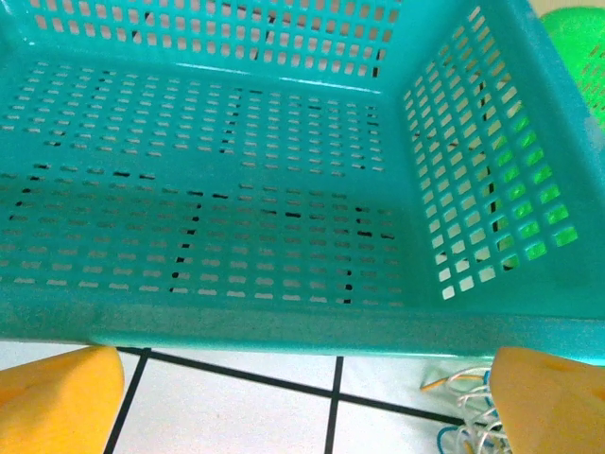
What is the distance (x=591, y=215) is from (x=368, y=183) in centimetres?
13.4

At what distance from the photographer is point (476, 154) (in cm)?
21.0

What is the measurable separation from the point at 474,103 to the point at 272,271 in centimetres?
15.4

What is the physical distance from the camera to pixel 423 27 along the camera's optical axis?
0.842 feet

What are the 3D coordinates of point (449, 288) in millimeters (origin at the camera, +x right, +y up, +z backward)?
(86, -34, -216)

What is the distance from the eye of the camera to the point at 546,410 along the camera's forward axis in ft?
0.246

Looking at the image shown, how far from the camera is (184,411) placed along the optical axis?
0.179 m

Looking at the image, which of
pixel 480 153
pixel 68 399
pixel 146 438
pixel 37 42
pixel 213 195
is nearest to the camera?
pixel 68 399

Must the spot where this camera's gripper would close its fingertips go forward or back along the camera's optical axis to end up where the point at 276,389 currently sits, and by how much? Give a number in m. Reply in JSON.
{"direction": "forward", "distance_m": 0.097}

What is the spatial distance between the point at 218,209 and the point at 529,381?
18.6cm

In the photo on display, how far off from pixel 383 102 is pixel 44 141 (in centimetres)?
24.0

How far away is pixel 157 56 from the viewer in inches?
10.97

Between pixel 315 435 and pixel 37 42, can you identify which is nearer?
pixel 315 435

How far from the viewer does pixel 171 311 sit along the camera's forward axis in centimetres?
9.3

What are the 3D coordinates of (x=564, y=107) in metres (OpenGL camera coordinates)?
(0.122, 0.056, -0.171)

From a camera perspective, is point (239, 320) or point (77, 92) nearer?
point (239, 320)

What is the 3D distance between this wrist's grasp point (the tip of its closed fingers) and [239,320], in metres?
0.020

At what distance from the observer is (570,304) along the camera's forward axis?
0.140 m

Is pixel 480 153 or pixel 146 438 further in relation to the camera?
pixel 480 153

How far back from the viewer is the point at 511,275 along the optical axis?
0.170 meters

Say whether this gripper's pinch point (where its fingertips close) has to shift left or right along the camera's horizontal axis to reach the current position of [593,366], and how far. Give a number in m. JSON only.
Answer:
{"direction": "right", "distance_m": 0.061}

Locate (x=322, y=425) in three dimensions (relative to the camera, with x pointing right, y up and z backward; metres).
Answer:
(0.011, -0.098, -0.186)

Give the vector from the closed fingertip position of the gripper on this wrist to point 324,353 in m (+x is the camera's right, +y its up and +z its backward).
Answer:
(0.005, 0.002, -0.004)

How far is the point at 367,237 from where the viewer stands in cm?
23.6

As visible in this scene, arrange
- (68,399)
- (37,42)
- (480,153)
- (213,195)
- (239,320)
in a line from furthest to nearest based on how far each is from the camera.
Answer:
(37,42)
(213,195)
(480,153)
(239,320)
(68,399)

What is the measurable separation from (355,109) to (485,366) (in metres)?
0.199

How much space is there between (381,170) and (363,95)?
0.074 metres
